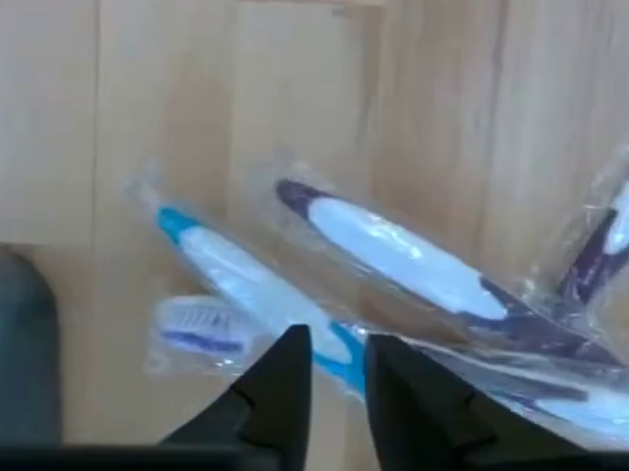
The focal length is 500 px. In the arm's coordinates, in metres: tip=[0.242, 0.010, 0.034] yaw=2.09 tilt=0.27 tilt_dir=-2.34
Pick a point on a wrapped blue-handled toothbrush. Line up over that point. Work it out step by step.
Wrapped blue-handled toothbrush: pixel (328, 344)
Where the gripper would land: (337, 312)
Gap right in the picture ≈ -0.002 m
Gap up in the picture ≈ -0.008 m
Picture right, in the arm's axes = (cos(yaw), sin(yaw)) = (cos(2.09), sin(2.09)) = (-0.496, 0.868)
Picture up, in the arm's axes = (-sin(yaw), cos(yaw)) = (-0.868, -0.496)
Move = gap right · picture right + gap up · picture up = -0.002 · (-0.496, 0.868) + (-0.008) · (-0.868, -0.496) = (0.008, 0.002) m
Target = tip + move = (0.242, 0.010) + (0.008, 0.002) = (0.250, 0.012) m
Length of the move = √(0.008² + 0.002²) = 0.008 m
Lined up before the move (within 0.02 m)? 0.008 < 0.02, so yes
